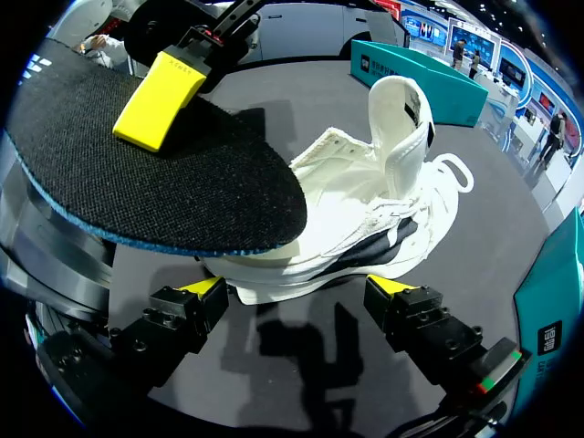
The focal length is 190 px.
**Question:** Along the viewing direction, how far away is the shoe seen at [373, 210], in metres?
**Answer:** Its depth is about 0.096 m.

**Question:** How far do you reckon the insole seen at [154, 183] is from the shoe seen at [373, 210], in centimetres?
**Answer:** I'd say 9.8 cm.

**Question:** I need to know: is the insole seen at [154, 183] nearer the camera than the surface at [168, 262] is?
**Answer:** yep

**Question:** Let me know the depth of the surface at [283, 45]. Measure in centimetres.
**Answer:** 171.0 cm or so.

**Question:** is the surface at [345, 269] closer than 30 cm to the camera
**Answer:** yep

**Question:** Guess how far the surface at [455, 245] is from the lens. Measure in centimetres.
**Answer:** Looks like 18.8 cm.

